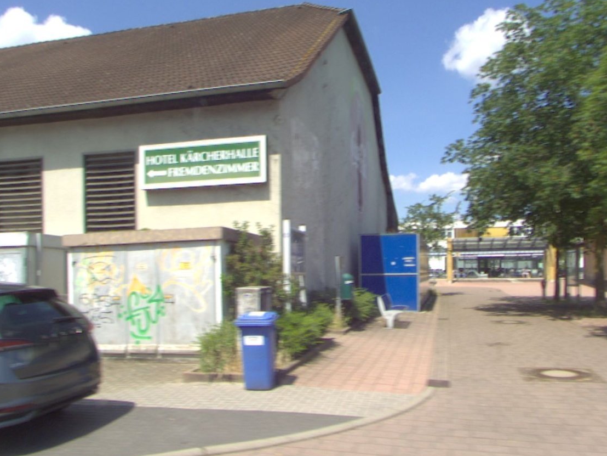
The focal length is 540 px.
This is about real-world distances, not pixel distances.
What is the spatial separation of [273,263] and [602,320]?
1091 cm

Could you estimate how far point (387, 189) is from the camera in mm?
30691

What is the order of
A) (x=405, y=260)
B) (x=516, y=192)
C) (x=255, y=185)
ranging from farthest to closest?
(x=405, y=260) > (x=516, y=192) > (x=255, y=185)

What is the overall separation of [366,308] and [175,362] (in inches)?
262

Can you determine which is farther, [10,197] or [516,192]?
[516,192]

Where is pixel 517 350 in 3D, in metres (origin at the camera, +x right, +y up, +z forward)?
(4.00, -2.20, 9.97)

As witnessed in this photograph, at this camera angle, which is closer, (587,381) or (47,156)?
(587,381)

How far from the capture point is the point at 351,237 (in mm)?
19048

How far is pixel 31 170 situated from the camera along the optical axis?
12.6 m

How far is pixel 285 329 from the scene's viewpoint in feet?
27.0

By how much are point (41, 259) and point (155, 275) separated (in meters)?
2.58

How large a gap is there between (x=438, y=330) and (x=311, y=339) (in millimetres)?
6027

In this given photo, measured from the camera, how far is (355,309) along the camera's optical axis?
12.8m

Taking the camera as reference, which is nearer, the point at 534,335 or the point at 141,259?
the point at 141,259

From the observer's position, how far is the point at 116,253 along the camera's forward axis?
9273 mm

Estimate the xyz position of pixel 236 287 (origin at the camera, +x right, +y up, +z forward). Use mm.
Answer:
(-1107, -944, 8773)

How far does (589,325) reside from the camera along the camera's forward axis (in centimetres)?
1418

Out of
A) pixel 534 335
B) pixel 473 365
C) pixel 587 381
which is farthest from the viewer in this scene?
pixel 534 335

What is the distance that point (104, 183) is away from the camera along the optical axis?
1206cm

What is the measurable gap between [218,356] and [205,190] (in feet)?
15.2

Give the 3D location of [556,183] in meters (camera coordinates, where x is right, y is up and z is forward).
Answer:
(6.41, 1.06, 13.89)

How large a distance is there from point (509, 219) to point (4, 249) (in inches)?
586

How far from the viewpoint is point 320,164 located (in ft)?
47.3
